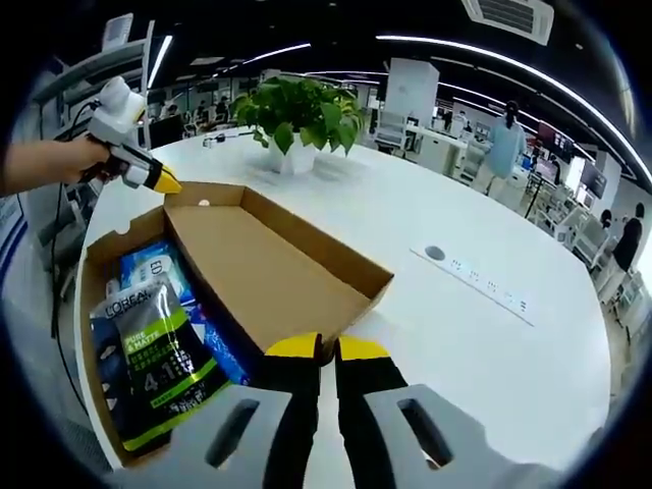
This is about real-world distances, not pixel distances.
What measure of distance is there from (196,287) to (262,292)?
0.294ft

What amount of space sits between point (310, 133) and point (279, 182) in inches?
6.00

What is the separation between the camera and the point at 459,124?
382.1 centimetres

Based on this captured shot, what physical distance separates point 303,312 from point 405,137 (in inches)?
129.07

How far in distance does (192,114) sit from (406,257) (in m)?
6.411

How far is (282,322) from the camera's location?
0.154 m

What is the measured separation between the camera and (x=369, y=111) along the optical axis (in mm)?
4873

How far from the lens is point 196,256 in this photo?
0.620 ft

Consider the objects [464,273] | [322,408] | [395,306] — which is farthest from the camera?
[464,273]

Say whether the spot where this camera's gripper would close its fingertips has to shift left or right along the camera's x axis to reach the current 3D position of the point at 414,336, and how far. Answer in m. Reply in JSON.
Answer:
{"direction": "right", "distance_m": 0.094}

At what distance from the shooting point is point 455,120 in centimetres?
385.8

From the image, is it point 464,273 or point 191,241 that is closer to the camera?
point 191,241

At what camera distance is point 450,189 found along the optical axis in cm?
65.2

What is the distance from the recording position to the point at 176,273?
21.9cm

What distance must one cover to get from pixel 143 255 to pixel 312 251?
26.0cm

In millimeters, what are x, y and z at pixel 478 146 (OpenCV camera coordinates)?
(1881, -1174, 1993)

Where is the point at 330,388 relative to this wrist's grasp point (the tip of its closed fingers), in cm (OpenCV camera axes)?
(-0.8, 9.0, 4.6)

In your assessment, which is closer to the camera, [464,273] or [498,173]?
[464,273]

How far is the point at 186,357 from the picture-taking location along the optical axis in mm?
120

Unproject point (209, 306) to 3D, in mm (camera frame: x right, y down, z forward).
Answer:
(-115, 64, 181)

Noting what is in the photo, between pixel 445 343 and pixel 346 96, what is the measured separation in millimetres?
579

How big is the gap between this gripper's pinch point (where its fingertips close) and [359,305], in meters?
0.089

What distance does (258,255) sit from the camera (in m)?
0.232

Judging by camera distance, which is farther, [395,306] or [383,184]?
[383,184]

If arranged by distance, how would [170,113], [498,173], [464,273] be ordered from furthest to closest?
[170,113]
[498,173]
[464,273]

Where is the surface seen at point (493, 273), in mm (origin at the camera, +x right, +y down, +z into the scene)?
(322, 64, 321)

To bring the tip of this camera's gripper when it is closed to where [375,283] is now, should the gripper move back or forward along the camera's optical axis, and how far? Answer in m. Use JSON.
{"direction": "forward", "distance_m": 0.099}
